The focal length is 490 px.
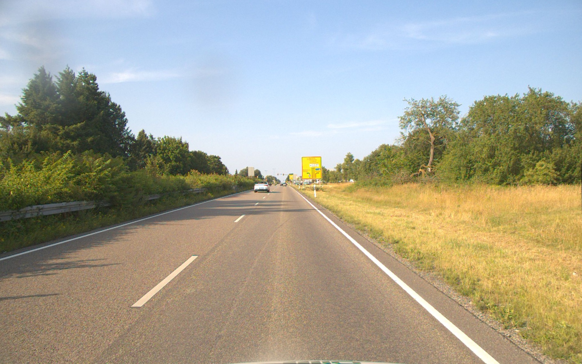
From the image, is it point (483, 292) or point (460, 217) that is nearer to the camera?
point (483, 292)

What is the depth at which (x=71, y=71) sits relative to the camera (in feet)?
215

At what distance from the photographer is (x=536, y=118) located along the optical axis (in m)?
40.3

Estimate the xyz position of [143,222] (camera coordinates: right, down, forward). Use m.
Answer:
(-5.45, 1.49, 17.46)

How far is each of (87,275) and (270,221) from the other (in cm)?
1068

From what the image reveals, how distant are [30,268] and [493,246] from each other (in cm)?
997

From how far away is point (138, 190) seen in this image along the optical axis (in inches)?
832

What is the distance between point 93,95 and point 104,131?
567 cm

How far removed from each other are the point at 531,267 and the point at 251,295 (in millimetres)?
5198

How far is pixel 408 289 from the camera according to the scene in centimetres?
695

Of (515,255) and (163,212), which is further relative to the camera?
(163,212)

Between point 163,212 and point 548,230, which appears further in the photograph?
point 163,212

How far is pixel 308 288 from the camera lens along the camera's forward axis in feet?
23.1

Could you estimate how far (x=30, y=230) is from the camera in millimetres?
12597

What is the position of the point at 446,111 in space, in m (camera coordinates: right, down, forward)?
(18.20, -7.78, 59.02)

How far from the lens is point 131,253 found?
10.1 meters

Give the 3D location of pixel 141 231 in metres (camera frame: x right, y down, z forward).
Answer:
(-4.52, 1.47, 14.37)

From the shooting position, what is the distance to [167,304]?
19.7ft

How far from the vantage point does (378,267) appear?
878cm

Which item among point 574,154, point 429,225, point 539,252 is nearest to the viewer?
point 539,252

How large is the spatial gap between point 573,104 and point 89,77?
6237cm

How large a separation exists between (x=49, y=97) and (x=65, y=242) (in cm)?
5225

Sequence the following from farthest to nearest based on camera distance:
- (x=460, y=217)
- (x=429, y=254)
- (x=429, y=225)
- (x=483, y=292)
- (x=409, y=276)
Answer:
(x=460, y=217), (x=429, y=225), (x=429, y=254), (x=409, y=276), (x=483, y=292)
